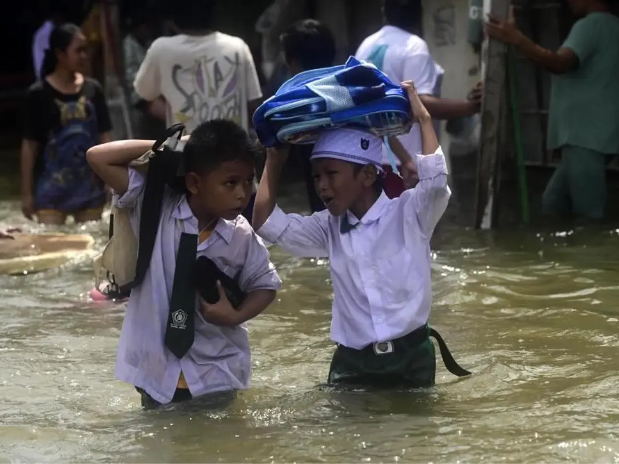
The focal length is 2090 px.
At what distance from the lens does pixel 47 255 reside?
1392 cm

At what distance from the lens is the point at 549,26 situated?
19.3 m

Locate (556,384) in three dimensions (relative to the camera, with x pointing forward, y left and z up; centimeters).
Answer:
(862, -102, -63)

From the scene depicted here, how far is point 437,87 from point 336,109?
5.24m

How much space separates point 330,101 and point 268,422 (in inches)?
50.7

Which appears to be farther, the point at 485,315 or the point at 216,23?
the point at 216,23

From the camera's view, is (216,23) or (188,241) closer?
(188,241)

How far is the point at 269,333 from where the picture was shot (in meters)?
11.2

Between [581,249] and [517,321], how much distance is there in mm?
3166

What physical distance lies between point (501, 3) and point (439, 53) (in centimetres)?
244

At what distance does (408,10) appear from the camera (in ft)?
40.0

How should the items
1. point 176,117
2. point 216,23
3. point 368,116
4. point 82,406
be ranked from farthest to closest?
point 216,23 → point 176,117 → point 82,406 → point 368,116

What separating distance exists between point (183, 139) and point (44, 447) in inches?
48.5

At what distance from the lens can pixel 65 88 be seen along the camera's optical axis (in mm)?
14673

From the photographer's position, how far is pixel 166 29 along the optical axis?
2419 centimetres

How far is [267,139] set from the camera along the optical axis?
768cm

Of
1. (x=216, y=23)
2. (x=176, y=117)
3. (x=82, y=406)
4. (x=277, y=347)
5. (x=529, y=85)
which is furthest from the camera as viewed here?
(x=216, y=23)

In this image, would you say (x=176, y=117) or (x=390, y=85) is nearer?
(x=390, y=85)

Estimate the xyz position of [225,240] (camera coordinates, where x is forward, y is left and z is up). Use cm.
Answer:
(753, 30, -3)

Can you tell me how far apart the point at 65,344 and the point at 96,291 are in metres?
1.64

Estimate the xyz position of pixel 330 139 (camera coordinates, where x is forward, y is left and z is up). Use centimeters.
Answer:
(754, -8, 33)

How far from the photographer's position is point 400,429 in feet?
24.3

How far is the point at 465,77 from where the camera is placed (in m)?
16.4
